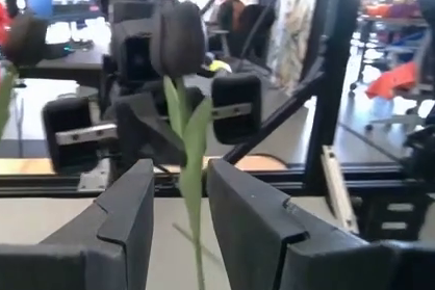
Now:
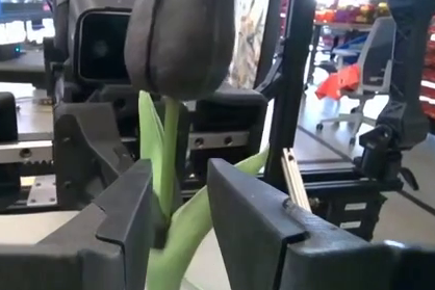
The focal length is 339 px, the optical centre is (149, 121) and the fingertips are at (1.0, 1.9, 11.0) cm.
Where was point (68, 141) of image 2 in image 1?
[127, 122]
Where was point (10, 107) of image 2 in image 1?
[86, 105]
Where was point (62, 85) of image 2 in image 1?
[117, 88]
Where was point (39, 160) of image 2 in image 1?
[108, 138]
